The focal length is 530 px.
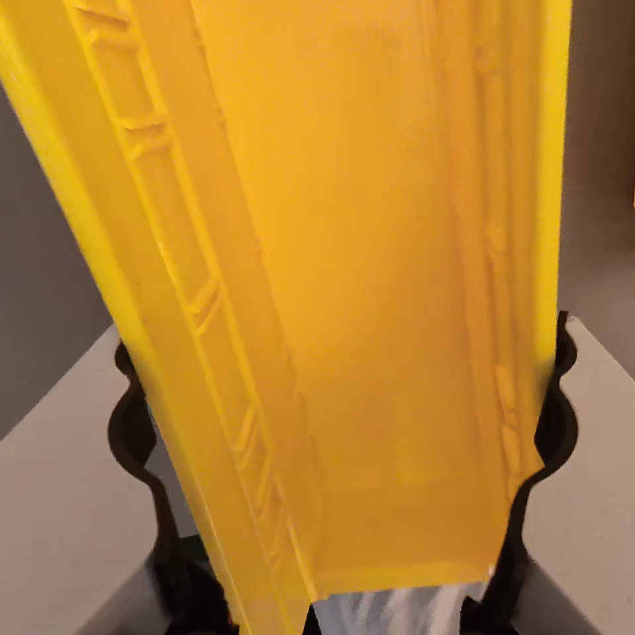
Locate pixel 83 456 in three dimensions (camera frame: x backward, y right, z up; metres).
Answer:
(-0.087, -0.037, -0.023)

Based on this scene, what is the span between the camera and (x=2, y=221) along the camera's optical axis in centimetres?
38.3

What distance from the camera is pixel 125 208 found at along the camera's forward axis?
127 mm

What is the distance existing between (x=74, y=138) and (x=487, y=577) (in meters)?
0.204

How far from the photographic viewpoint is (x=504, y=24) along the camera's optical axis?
116 millimetres

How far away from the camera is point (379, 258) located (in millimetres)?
208

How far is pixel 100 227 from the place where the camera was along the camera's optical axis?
0.117 m

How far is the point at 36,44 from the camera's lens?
109mm

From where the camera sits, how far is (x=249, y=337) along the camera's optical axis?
19.1 centimetres

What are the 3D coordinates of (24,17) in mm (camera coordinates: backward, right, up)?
(-107, -53, 54)

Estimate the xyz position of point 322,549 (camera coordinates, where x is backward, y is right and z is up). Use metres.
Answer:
(-0.231, 0.003, -0.106)

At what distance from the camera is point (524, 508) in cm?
7.3

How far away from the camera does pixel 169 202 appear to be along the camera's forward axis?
0.147m
